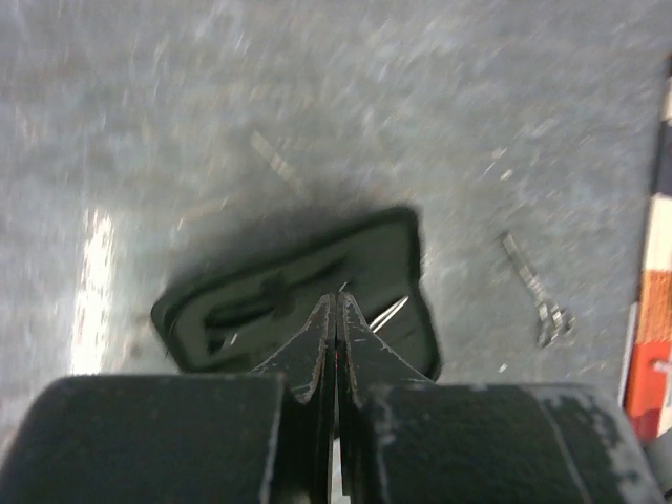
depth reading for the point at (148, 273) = 30.0 cm.
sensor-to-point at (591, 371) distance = 49.3 cm.
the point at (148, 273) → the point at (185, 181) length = 7.3 cm.
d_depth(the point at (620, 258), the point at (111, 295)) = 20.2 cm.
